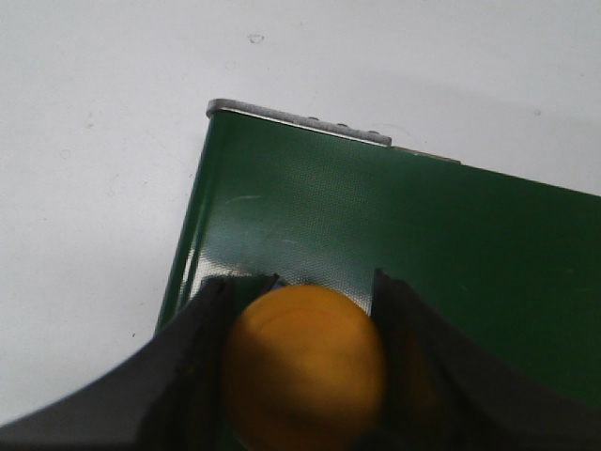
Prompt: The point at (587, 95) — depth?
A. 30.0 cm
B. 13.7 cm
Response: A

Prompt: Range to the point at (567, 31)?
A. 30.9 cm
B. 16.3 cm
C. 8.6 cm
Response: A

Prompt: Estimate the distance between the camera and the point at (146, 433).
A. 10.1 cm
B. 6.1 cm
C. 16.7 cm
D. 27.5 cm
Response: B

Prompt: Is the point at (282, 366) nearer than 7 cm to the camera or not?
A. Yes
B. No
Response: B

